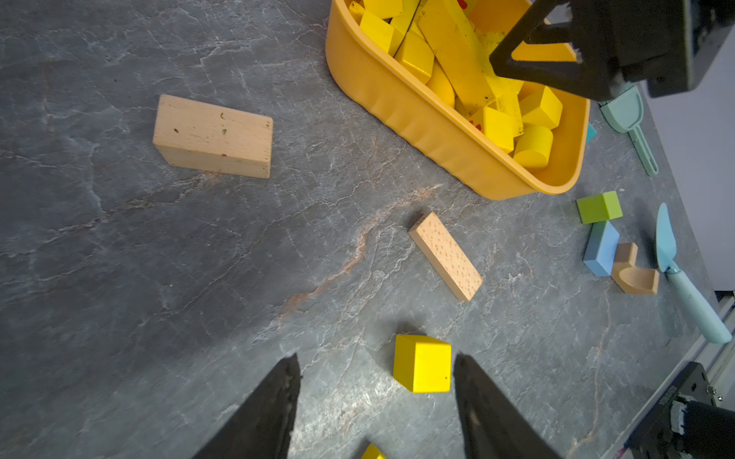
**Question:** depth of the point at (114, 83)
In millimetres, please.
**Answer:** 161 millimetres

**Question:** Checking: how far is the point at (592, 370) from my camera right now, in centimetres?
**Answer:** 28.3 centimetres

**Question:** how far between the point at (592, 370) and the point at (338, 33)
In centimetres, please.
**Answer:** 39.3 centimetres

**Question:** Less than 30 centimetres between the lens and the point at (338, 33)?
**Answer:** Yes

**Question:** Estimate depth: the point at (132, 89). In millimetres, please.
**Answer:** 164 millimetres

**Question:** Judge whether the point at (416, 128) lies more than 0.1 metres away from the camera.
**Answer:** Yes

